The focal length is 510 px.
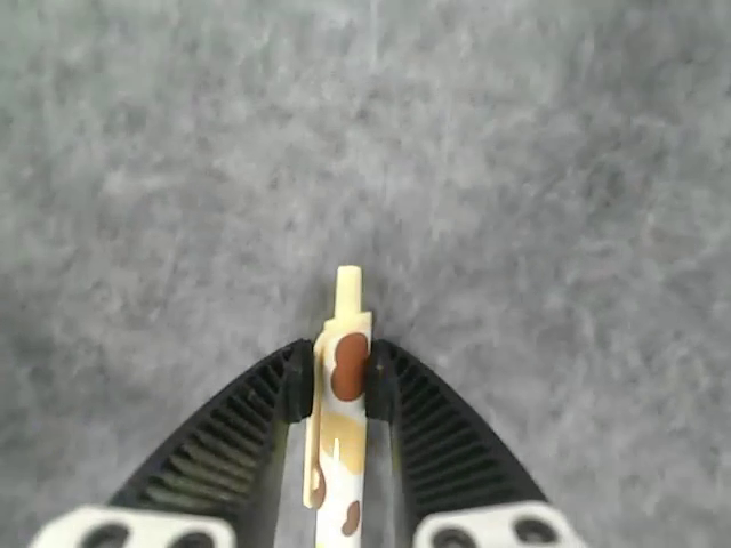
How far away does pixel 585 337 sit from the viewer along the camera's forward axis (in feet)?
0.414

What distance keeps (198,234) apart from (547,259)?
8.3 cm

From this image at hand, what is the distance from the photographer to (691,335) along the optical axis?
0.413 ft

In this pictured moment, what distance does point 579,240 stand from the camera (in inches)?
4.80

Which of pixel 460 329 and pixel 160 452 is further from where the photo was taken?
pixel 460 329

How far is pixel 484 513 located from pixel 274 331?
68 millimetres

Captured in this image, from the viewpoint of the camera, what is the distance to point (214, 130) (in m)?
0.117

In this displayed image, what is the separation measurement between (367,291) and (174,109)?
60 millimetres

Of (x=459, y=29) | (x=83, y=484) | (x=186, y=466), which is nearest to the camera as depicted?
(x=186, y=466)

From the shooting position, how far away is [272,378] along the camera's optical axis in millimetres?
110

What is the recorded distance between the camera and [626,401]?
12.9 cm

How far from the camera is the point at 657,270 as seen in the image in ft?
0.404

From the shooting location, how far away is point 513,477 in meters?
0.084

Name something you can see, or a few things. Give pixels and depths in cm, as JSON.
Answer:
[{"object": "pen", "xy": [344, 424], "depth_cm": 11.6}]

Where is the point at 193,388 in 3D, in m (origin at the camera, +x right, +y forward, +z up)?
(-0.046, 0.129, -0.028)

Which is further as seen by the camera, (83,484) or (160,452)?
(83,484)

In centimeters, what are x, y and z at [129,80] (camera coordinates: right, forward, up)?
(-5.5, 11.5, 4.3)

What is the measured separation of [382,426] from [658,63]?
0.104 m
